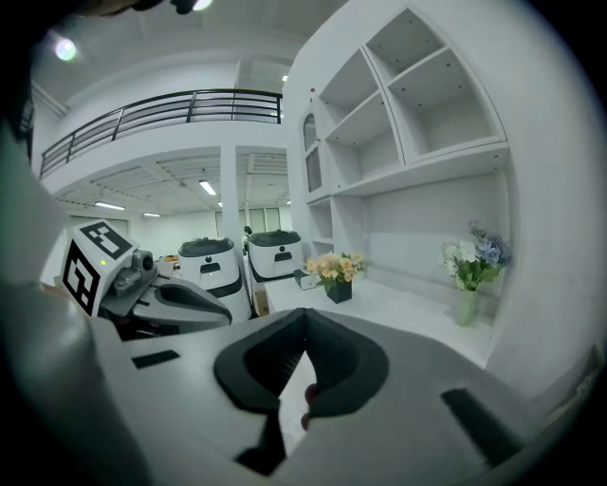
[request] How far is the surface at (403,236) from me, looking through this camera?
[reply] 0.633 metres or so.
[request] I'd like the distance from the camera to the surface at (199,259).
[reply] Close to 1.025 metres.
[request] how far apart the surface at (321,232) and the surface at (403,236)
[reply] My estimate is 0.544 metres.
[request] Give the depth of the surface at (321,232) relative to the camera.
[reply] Estimated at 1.025 metres.
[request] How long would a straight line from the surface at (197,148) to the surface at (258,288) be?
[reply] They're about 2.186 metres apart.
[request] What's the as-the-crow-flies distance from the surface at (232,121) to the surface at (199,259)?
[reply] It's about 2.132 metres.
[request] Can you tell if the surface at (320,197) is closer to the camera than the surface at (197,148)?
[reply] Yes
